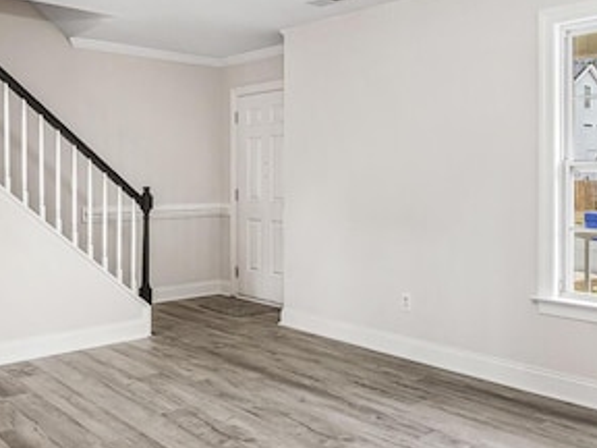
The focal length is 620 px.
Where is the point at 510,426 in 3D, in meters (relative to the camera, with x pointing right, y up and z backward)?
(1.10, -1.05, -3.26)

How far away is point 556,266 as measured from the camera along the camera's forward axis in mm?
3691

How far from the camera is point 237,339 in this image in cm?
499

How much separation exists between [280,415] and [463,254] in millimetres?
1605

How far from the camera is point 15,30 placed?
525 centimetres

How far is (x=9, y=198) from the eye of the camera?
4261 millimetres

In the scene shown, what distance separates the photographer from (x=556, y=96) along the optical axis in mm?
3658

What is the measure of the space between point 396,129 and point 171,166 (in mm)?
2862

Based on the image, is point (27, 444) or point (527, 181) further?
point (527, 181)

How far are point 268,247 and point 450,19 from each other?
3064 mm

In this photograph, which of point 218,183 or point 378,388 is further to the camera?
point 218,183

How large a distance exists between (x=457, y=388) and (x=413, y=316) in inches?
27.6

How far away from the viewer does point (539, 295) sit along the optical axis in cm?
371

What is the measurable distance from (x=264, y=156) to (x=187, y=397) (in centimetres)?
320

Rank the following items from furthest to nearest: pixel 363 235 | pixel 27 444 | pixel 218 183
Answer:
pixel 218 183
pixel 363 235
pixel 27 444

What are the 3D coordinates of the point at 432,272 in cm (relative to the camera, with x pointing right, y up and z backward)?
(91, -33, -428)

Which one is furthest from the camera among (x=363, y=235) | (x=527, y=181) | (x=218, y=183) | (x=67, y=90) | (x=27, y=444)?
(x=218, y=183)

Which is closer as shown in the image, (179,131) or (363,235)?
(363,235)

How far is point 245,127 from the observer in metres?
6.58

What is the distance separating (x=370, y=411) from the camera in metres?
3.47

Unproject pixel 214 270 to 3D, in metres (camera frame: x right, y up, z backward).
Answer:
(-0.93, -0.51, -6.89)

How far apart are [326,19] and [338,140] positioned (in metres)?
0.96

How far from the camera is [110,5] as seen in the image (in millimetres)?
4564
